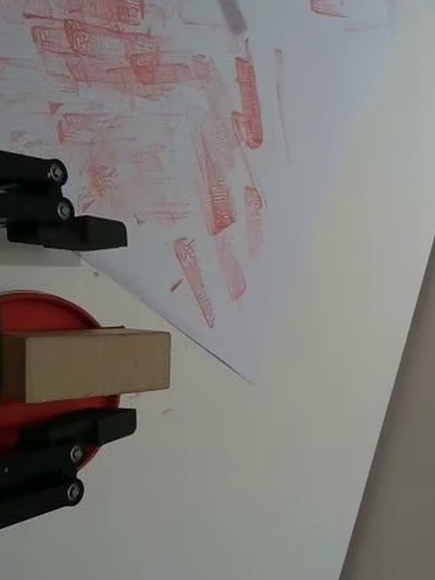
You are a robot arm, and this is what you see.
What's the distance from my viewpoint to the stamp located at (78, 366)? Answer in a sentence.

Judging by eye, the stamp located at (78, 366) is 155mm from the camera.

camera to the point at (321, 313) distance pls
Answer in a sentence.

Relative to the camera, the point at (321, 313) sits at a depth of 302mm.

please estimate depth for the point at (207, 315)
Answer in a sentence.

The range from the camera to the point at (207, 315) is 247mm.

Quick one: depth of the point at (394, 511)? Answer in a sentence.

The depth of the point at (394, 511) is 306mm.

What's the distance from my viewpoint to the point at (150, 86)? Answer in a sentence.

The distance between the lens and the point at (150, 86) is 224mm.

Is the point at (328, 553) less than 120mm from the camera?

No

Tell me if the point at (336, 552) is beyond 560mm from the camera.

No

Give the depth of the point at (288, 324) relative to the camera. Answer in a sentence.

The range from the camera to the point at (288, 324) is 283mm.

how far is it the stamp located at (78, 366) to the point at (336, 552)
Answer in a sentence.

From the stamp located at (78, 366) to the point at (336, 552) it is 222mm.

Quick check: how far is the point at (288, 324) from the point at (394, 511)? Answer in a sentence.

The point at (288, 324) and the point at (394, 511) are 133mm apart.

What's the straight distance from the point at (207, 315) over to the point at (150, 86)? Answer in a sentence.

Measured point to point, the point at (207, 315) and the point at (150, 86) are 100mm apart.

